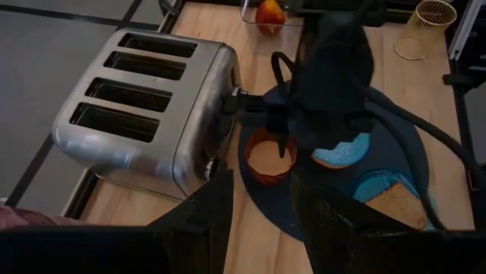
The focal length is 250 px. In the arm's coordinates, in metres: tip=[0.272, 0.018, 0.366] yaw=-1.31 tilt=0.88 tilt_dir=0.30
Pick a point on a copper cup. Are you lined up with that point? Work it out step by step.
Copper cup: at (265, 155)
Spot straight below the gripper: (261, 257)
Gap right in the picture ~ 0.011 m
Gap up in the picture ~ 0.159 m
Picture right, in the arm's axes = (cos(yaw), sin(yaw)) = (cos(-1.31), sin(-1.31)) = (0.258, -0.966)
Picture up, in the arm's axes = (-sin(yaw), cos(yaw)) = (0.966, 0.258)
Move = gap right * picture right + gap up * picture up = 0.011 * (0.258, -0.966) + 0.159 * (0.966, 0.258) = (0.156, 0.030) m
Goal = tip + move = (0.272, 0.018) + (0.156, 0.030) = (0.428, 0.048) m
Length of the move = sqrt(0.156**2 + 0.030**2) = 0.159 m
Lined up (within 0.02 m)? 0.159 >= 0.02, so no
